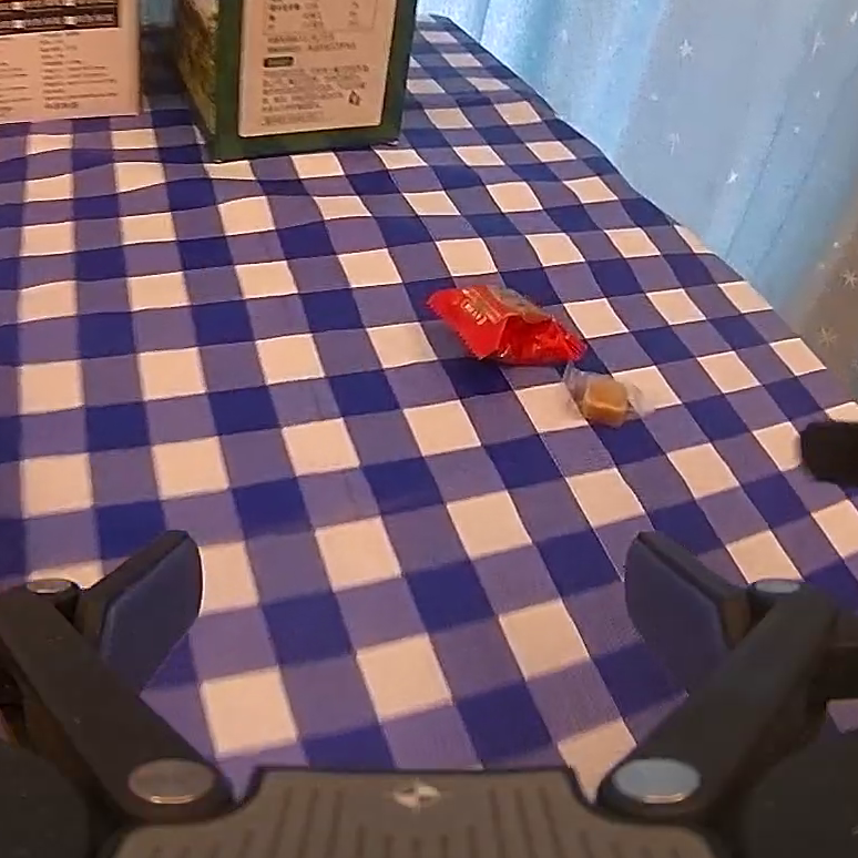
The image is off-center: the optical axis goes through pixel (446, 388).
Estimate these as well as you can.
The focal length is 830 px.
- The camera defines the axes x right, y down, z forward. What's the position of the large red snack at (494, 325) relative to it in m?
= (0.036, -0.009, 0.376)
